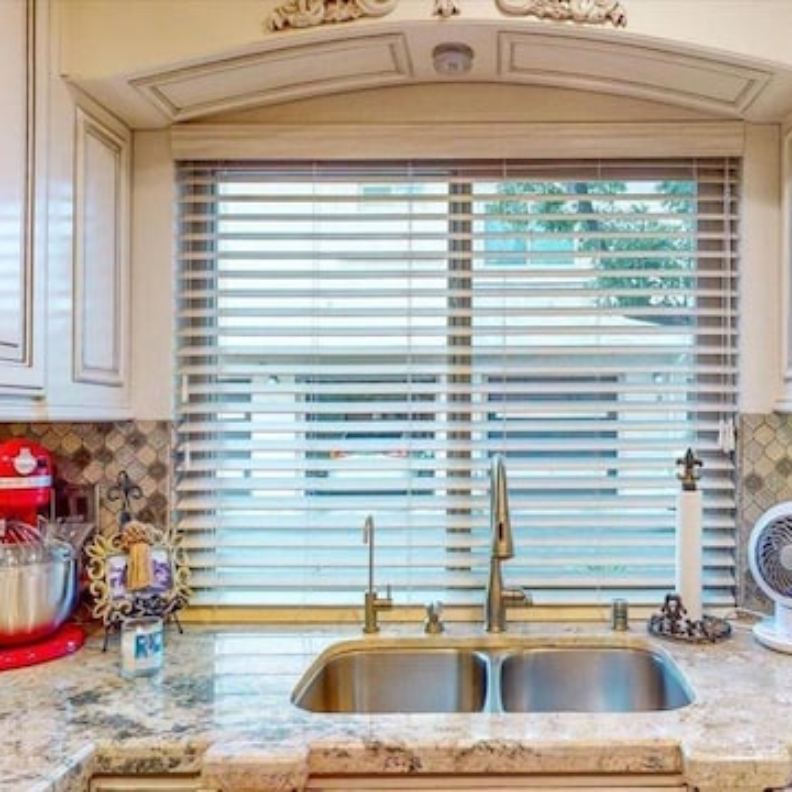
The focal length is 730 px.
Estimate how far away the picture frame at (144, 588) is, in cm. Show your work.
Opposite edges: (103, 534), (103, 649)
Real span ≈ 25.6 cm
Span in the image = 649 - 534 = 115 px
Distance from the camera = focal length * real span / span in the image = 730 * 25.6 / 115 = 162.5 cm
